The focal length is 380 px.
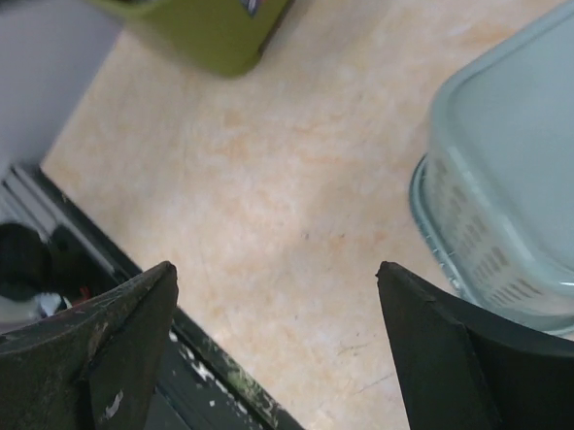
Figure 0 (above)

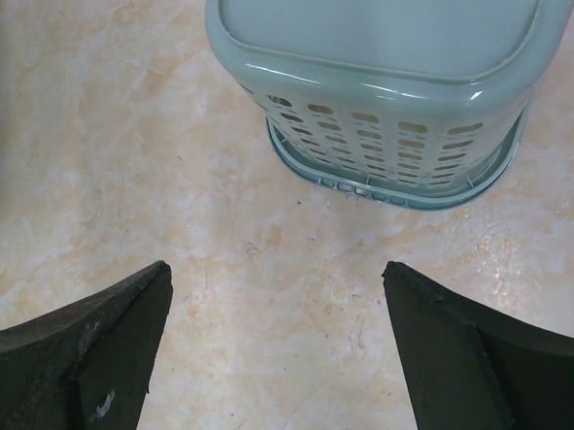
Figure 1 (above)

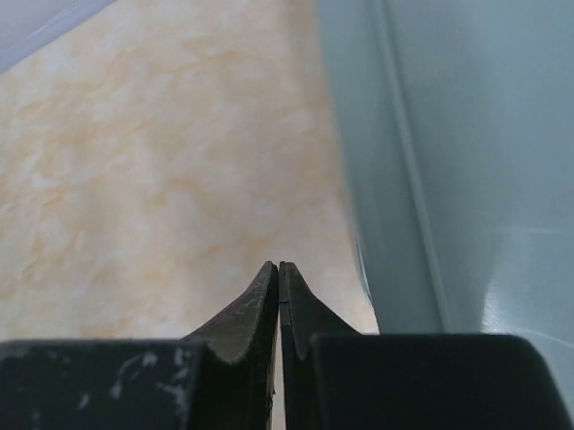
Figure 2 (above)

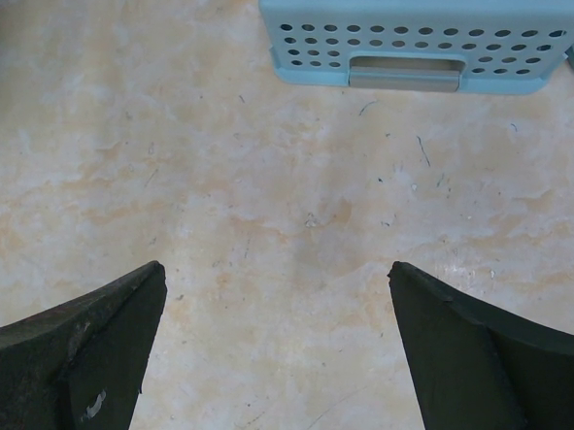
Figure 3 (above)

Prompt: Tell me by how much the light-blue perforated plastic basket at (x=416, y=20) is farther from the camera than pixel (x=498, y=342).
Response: About 14.5 centimeters.

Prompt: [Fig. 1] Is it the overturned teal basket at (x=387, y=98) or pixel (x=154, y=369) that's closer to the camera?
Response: The overturned teal basket at (x=387, y=98).

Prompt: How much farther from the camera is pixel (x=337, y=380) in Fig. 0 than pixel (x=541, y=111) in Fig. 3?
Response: 10.9 centimeters.

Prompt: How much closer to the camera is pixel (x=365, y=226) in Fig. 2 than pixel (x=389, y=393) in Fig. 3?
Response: 5.2 centimeters.

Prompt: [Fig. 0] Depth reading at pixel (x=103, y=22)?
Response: About 69.8 centimeters.

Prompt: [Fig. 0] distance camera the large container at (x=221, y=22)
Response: About 43.7 centimeters.

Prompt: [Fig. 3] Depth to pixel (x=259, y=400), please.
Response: About 30.5 centimeters.

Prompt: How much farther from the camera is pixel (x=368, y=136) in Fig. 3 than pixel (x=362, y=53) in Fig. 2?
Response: 6.6 centimeters.

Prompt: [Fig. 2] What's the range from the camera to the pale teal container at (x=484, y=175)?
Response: About 21.0 centimeters.

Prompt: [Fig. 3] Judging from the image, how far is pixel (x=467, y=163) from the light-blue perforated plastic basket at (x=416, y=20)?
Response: About 11.3 centimeters.

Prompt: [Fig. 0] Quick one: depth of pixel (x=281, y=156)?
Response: About 47.1 centimeters.

